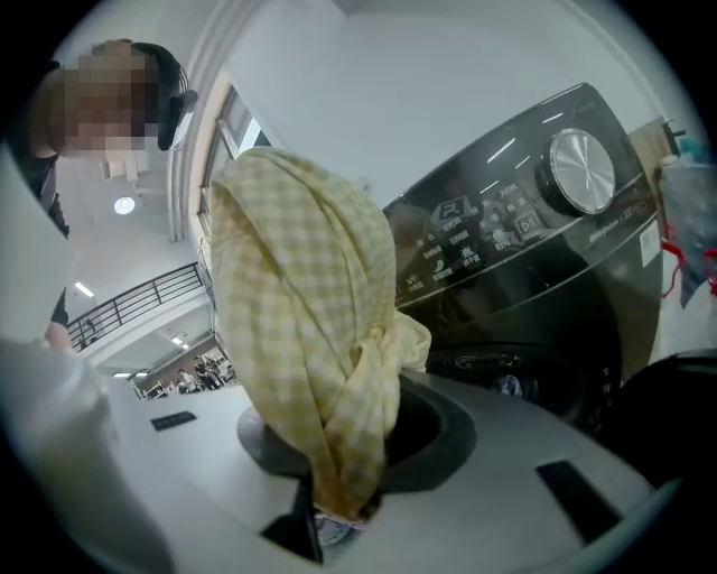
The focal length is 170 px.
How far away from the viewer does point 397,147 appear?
713 millimetres

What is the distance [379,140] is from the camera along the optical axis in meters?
0.738

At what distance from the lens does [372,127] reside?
2.358 ft

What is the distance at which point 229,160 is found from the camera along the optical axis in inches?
77.71

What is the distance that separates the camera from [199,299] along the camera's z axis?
3447 mm

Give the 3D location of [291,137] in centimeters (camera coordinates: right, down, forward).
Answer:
(-47.7, -107.5, 96.0)

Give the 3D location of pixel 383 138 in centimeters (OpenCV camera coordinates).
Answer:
(14.1, -76.6, 72.1)

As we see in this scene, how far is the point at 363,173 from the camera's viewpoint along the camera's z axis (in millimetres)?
853

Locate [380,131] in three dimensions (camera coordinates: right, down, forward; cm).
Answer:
(12.5, -80.8, 71.2)

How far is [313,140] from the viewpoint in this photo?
903mm

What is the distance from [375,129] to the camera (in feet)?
2.349

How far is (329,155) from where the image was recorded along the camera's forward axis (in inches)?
35.31
